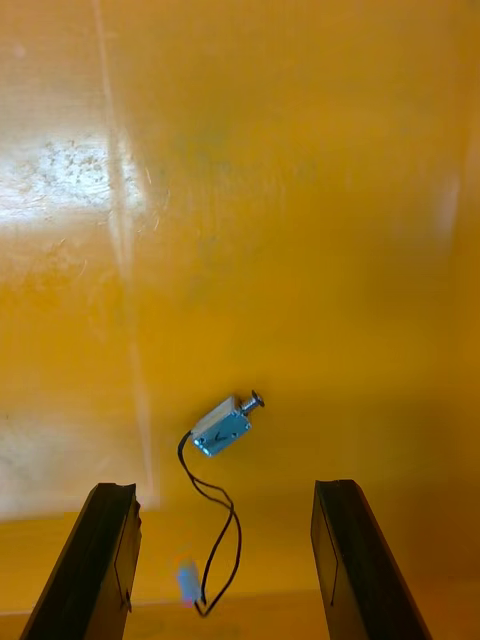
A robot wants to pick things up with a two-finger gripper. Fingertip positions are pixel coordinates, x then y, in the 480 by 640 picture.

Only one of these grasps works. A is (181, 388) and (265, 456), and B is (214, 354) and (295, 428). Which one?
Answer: A

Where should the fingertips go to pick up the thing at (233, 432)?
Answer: [[190, 394], [251, 454]]

